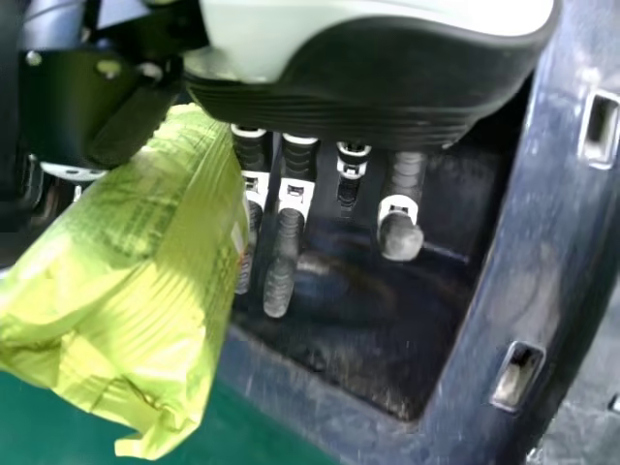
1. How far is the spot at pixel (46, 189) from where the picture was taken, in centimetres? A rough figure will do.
It's 22 cm away.
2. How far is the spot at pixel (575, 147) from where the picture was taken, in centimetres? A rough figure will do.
Around 10 cm.
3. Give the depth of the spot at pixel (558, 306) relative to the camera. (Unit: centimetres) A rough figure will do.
10 cm or so.
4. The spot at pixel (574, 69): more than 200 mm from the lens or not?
No
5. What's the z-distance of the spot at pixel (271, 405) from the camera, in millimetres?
It's about 169 mm away.
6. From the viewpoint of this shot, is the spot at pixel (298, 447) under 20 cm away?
Yes
